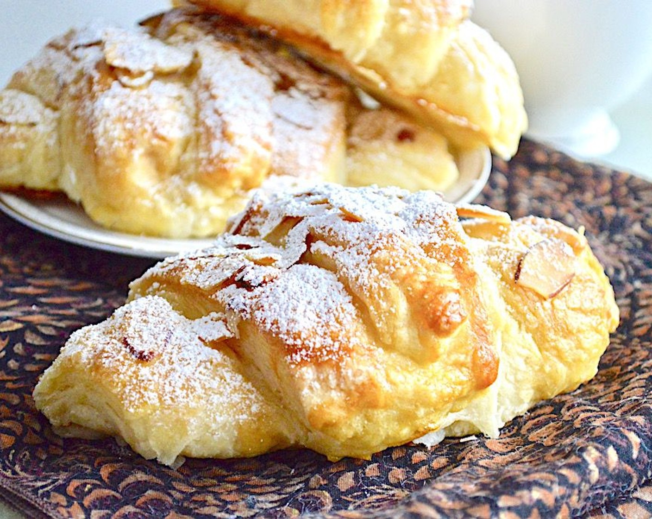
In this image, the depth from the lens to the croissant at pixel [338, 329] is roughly 9.6 in.
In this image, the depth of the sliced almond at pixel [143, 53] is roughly 14.0 in.
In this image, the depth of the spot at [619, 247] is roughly 14.2 in.
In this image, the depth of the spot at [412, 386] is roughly 9.5 in.
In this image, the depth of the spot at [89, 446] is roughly 10.1 in.
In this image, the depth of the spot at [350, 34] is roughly 13.6 in.
